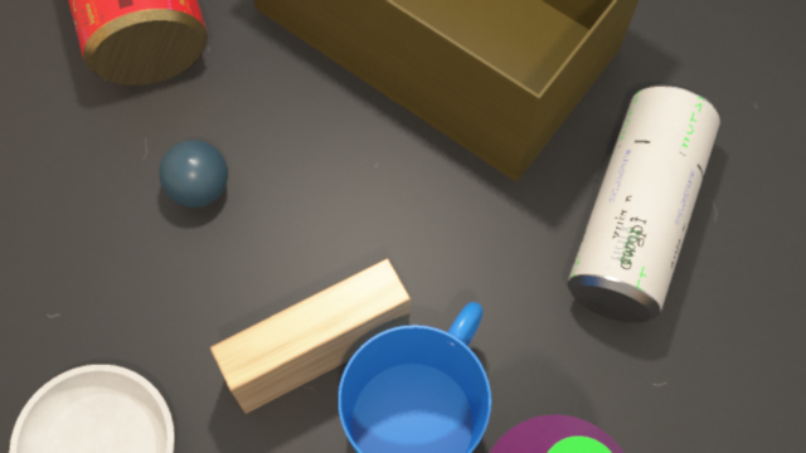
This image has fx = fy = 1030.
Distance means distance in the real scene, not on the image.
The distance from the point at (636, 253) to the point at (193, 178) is 25.1cm.
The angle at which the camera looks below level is 68°.
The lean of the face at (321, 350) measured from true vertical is 1°.
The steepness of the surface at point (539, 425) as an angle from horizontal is 59°.
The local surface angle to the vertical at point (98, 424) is 90°.
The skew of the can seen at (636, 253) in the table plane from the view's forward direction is 20°.
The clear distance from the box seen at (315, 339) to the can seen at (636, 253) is 9.1cm.
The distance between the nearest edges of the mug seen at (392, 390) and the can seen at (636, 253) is 5.4cm.
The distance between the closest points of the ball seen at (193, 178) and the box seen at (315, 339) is 9.3cm.
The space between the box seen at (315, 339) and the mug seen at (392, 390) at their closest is 1.1cm.
